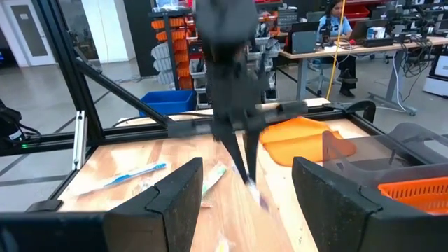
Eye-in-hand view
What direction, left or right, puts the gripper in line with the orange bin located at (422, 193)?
Should be right.
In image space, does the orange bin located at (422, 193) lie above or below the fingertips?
In the picture, the orange bin located at (422, 193) is below the fingertips.
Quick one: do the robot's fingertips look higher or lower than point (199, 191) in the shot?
The robot's fingertips are higher in the shot.
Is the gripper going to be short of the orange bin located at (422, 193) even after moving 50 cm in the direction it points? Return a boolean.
False
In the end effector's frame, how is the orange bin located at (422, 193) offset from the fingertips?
It's 28.9 cm right, 15.9 cm down and 18.8 cm forward in the gripper's frame.
